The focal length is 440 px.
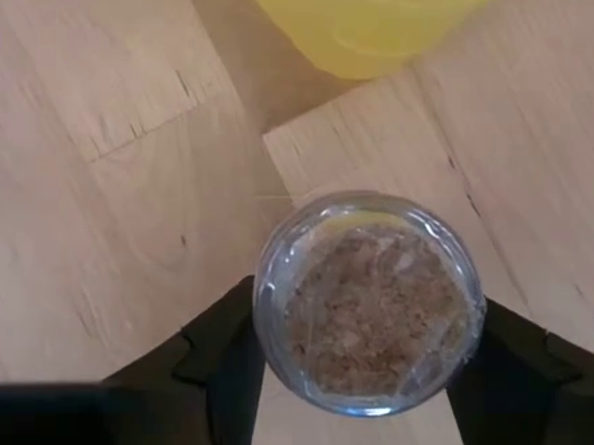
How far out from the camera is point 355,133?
0.12 meters

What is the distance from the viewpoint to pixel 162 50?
0.12m

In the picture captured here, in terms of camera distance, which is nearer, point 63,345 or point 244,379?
point 244,379

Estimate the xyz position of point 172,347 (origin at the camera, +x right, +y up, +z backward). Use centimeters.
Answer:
(-2.0, -2.0, -6.9)

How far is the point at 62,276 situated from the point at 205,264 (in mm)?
40

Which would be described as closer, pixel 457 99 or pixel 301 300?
pixel 301 300

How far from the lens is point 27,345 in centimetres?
12.5

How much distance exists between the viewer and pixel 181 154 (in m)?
0.12

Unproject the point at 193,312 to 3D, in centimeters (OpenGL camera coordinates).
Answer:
(-2.9, -2.6, -12.5)

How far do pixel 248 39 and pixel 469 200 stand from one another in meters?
0.08

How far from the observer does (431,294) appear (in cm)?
6.7

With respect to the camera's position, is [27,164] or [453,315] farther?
[27,164]

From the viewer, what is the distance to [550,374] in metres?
0.06

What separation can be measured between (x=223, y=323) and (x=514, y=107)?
0.10 m

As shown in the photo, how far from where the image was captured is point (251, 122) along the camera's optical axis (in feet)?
0.40

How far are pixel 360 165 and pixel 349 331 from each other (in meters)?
0.06

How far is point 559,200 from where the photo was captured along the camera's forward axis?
0.404 feet

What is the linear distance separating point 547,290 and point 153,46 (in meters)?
0.13

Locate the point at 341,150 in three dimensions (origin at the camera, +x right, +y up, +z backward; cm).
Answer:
(1.3, 2.0, -12.2)

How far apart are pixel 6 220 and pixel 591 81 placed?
0.17 meters

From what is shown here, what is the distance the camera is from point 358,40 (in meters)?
0.12
